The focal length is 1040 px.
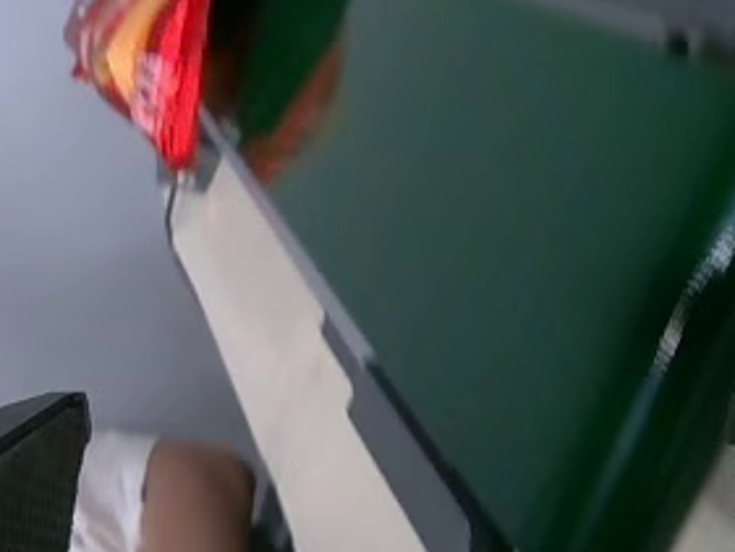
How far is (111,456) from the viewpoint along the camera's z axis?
85.4 cm

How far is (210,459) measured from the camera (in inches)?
32.73

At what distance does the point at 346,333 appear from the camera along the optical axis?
21.7cm

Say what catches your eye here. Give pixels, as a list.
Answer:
- conveyor [550,257]

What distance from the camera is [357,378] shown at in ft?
0.670

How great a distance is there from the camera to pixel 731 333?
4.70 inches

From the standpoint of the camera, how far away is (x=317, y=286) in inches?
9.48

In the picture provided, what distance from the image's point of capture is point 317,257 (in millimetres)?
247
